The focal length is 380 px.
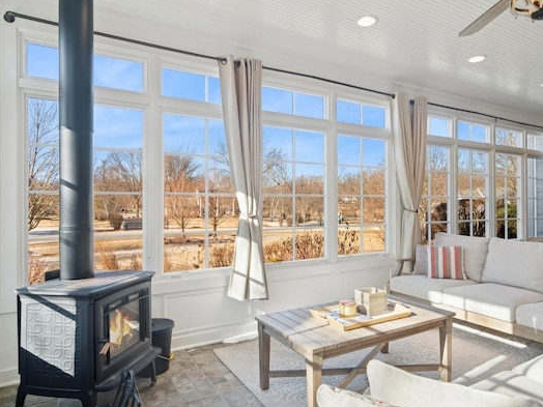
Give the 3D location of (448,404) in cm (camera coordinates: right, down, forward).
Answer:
(46, 52, 99)

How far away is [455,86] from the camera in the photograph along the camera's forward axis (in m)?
4.84

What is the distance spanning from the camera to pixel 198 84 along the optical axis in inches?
142

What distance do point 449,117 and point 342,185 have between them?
212cm

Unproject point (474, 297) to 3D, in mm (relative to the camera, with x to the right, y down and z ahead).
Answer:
(1803, 839, 3353)

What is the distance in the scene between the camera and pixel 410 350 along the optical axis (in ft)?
10.6

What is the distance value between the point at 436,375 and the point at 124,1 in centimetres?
362

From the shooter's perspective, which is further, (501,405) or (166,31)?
(166,31)

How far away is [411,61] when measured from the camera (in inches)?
159

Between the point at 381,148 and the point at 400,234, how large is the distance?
1.09 meters

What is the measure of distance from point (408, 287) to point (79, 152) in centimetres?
324

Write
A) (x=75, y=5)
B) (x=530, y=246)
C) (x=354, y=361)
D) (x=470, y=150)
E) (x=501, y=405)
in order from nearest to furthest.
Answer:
1. (x=501, y=405)
2. (x=75, y=5)
3. (x=354, y=361)
4. (x=530, y=246)
5. (x=470, y=150)

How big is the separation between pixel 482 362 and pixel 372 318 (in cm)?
123

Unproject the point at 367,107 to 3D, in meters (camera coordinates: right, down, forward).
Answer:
(1.16, -1.16, 4.59)

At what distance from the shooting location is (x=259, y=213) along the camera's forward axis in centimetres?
361

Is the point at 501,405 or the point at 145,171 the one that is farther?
the point at 145,171

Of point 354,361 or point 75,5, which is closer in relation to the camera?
point 75,5

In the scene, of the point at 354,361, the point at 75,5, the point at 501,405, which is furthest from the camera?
the point at 354,361

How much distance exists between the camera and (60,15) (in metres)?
2.40

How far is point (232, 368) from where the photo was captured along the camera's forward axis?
3005 millimetres

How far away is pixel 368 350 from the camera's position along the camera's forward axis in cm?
325

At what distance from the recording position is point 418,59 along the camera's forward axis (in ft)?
13.0

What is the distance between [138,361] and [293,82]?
114 inches
